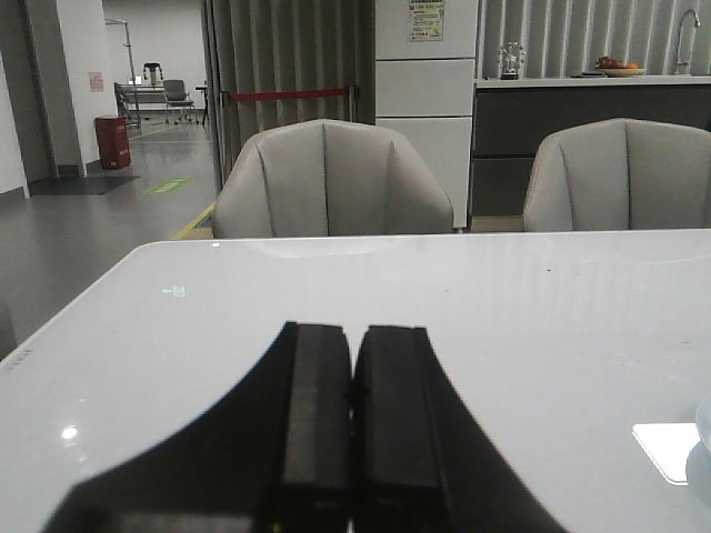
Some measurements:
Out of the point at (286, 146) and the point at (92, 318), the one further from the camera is the point at (286, 146).
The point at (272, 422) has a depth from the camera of 0.08 m.
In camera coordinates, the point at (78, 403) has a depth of 0.48 m.
